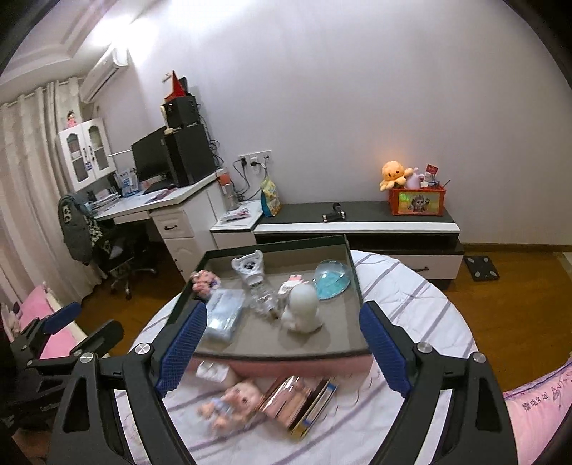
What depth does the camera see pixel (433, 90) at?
800 mm
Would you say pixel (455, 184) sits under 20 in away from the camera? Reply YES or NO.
NO
